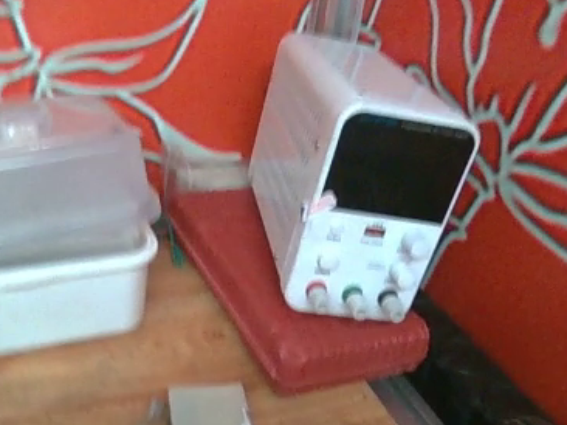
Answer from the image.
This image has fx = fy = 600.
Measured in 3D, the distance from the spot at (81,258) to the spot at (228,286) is 4.6 in.
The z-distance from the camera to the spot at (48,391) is 14.7 in.
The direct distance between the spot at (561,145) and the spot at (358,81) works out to 5.0 in.
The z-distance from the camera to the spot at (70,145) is 14.1 in.
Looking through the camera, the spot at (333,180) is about 14.4 in away.
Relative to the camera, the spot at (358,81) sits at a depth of 15.3 in.
